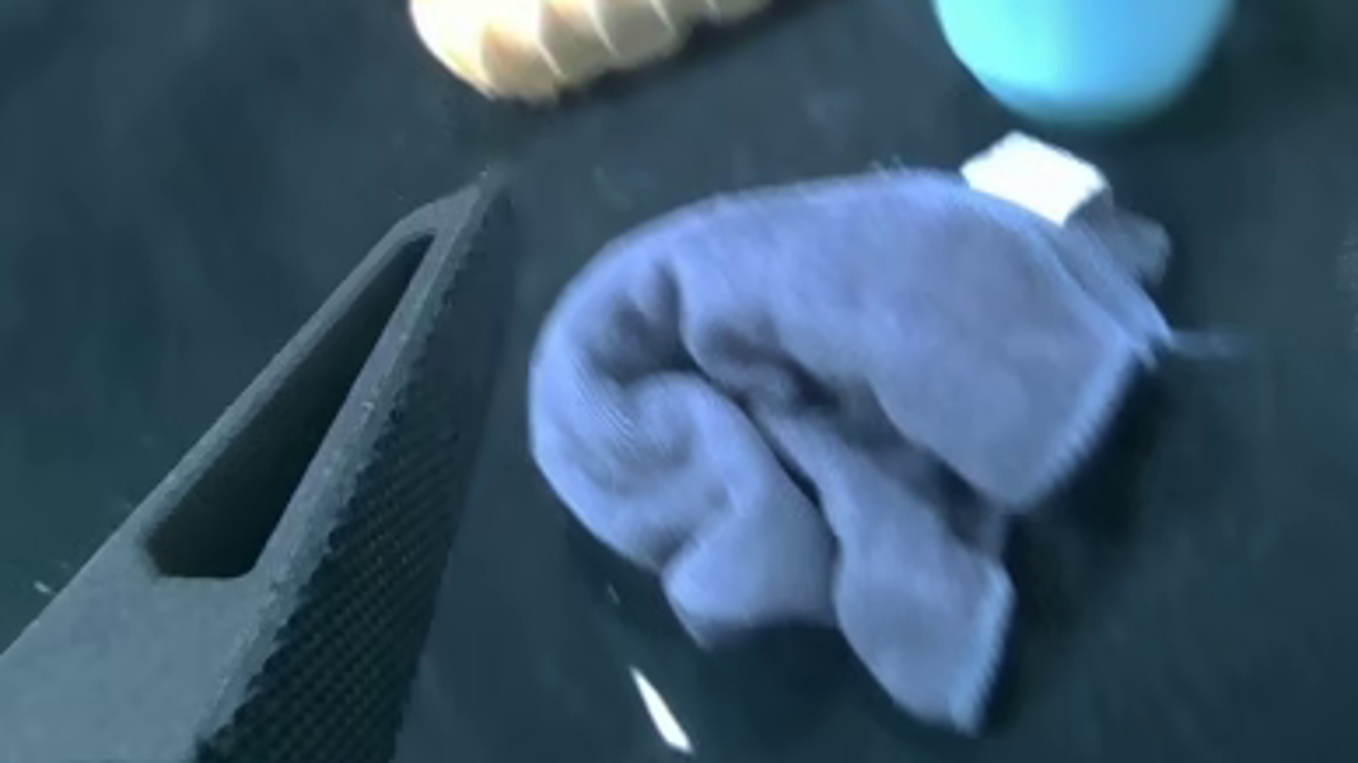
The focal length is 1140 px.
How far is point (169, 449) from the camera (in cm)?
33.9
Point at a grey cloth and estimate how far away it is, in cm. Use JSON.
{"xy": [817, 428], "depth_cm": 24.6}
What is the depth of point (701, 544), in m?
0.241
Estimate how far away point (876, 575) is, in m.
0.234
